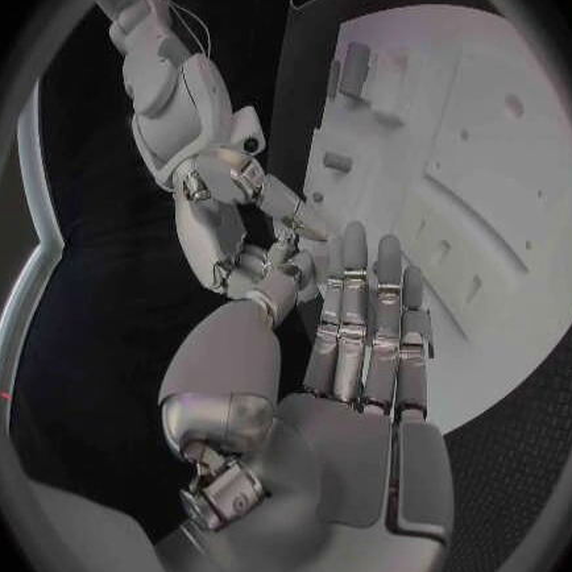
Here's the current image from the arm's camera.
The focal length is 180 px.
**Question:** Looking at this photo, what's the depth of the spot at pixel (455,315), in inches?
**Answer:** 4.2 in

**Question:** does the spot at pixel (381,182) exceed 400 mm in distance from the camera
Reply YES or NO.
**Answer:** NO

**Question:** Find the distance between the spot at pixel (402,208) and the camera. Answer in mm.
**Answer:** 151 mm

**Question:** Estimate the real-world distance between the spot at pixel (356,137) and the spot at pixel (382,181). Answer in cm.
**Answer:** 6.7 cm

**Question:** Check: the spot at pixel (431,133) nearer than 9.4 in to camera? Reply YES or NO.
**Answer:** YES

